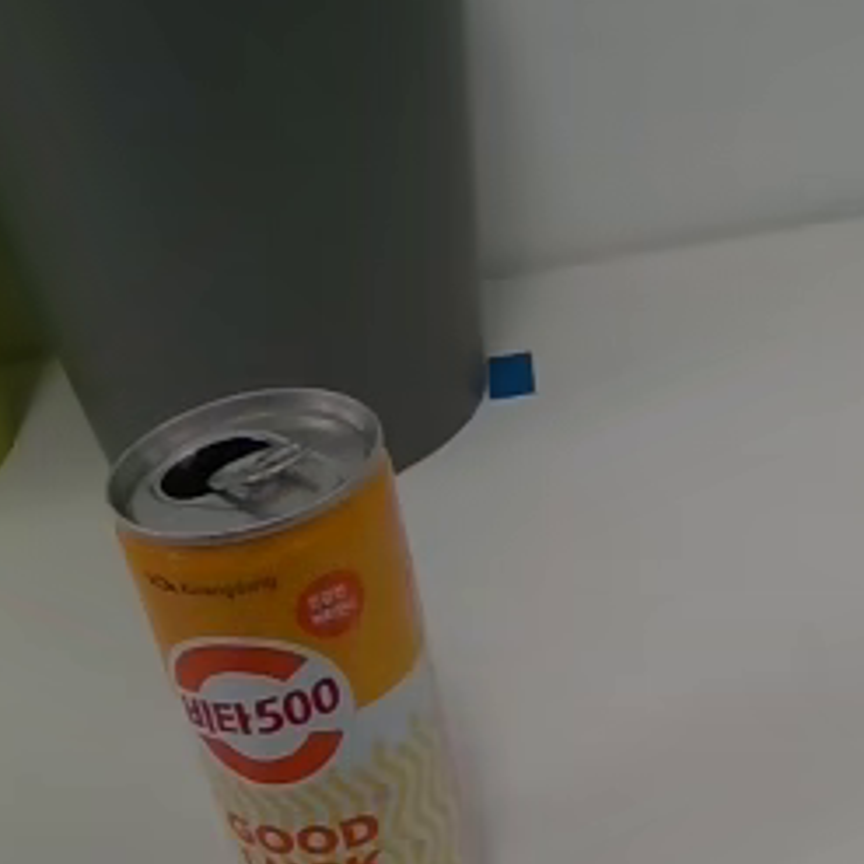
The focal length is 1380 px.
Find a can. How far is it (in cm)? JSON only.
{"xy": [309, 708], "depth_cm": 25.6}
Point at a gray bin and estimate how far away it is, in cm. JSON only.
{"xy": [204, 89], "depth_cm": 40.7}
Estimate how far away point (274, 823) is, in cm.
27.4
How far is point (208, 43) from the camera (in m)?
0.398
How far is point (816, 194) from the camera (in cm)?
64.0
